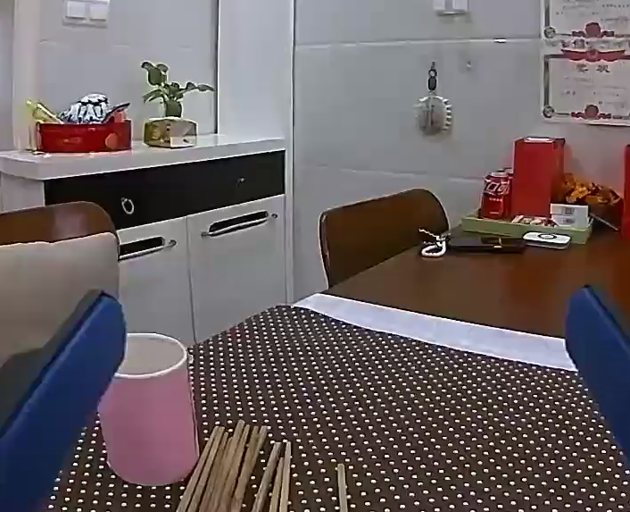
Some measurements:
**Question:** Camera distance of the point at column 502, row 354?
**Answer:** 0.61 m.

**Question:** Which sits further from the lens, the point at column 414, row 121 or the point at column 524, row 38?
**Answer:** The point at column 414, row 121.

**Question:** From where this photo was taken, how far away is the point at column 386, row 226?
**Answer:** 1.15 m.

